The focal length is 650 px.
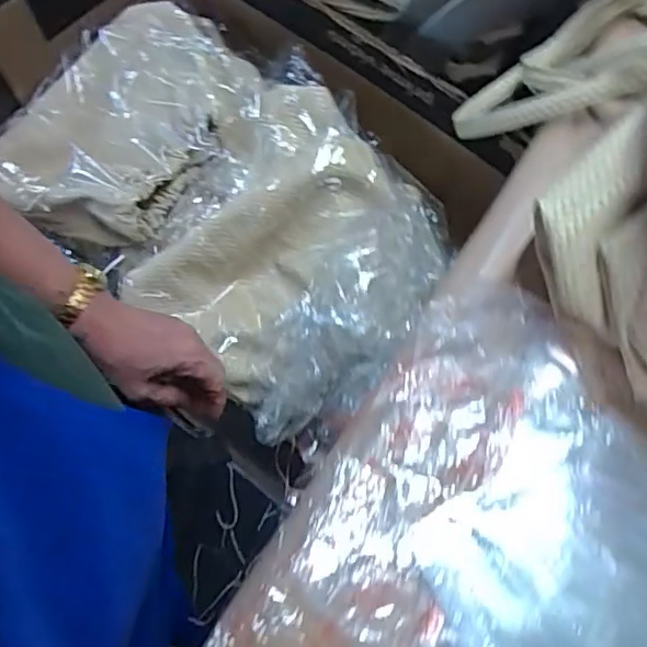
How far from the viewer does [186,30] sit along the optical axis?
29.42 inches

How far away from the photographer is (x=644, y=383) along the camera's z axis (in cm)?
38.2

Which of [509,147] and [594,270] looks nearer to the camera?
[594,270]

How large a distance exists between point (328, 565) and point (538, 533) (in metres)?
0.133

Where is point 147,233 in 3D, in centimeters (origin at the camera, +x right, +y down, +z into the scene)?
(-18.6, -9.6, 69.0)

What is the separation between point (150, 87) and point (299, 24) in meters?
0.217

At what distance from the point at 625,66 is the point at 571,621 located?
403 millimetres

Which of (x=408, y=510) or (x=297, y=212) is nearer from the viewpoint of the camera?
(x=408, y=510)

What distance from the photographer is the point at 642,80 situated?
1.643 feet

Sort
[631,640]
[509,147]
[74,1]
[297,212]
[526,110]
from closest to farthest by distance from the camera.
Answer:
[631,640]
[526,110]
[297,212]
[509,147]
[74,1]

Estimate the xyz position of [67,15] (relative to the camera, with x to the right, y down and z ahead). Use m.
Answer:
(-0.318, -0.382, 0.814)

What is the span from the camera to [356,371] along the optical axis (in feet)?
2.139

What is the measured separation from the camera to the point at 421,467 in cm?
42.8

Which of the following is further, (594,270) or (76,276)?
(76,276)

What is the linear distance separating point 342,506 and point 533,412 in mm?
142

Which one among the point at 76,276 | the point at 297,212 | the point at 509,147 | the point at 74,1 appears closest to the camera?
the point at 76,276

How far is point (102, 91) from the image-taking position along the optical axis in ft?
2.476

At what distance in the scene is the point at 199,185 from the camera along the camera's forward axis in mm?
721

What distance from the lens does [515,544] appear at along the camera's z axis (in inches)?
15.98

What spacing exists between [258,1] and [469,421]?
2.131ft

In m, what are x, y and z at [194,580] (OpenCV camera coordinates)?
(-0.097, 0.193, 0.487)

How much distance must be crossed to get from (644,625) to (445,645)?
0.118 metres

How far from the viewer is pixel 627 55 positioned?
1.642ft
